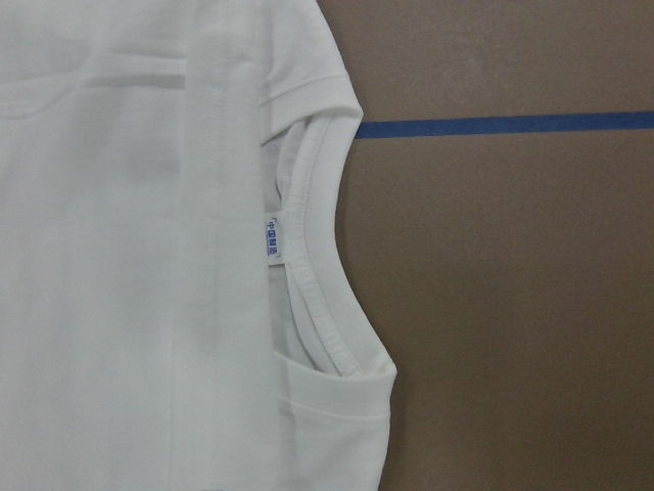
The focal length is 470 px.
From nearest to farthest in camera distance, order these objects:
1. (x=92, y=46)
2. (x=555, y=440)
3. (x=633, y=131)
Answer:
(x=555, y=440) < (x=633, y=131) < (x=92, y=46)

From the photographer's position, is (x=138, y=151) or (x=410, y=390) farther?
(x=138, y=151)

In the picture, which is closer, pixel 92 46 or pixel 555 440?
pixel 555 440

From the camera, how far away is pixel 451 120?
27.0 centimetres

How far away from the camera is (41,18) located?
0.297 m

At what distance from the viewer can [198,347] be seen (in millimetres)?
256

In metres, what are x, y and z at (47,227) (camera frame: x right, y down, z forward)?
(-0.164, -0.010, 0.276)

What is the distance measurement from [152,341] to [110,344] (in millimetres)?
24

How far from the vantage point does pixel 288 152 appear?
271 mm

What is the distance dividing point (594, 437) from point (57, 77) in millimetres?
367

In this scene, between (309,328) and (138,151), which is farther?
(138,151)

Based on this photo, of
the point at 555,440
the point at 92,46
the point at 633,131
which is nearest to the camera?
the point at 555,440

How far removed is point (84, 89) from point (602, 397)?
341mm

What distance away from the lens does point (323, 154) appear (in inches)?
10.64

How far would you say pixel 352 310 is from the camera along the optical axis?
0.255m

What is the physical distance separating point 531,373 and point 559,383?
0.015 metres

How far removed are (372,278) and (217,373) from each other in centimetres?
9.8

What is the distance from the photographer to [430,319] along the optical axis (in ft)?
0.835

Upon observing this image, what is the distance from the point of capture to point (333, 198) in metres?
0.266

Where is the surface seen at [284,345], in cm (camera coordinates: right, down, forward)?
(-2.4, 5.4, 25.4)

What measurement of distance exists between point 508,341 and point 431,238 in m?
0.067

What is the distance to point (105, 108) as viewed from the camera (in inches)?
11.17

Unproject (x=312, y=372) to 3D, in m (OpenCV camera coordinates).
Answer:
(-0.009, 0.068, 0.250)
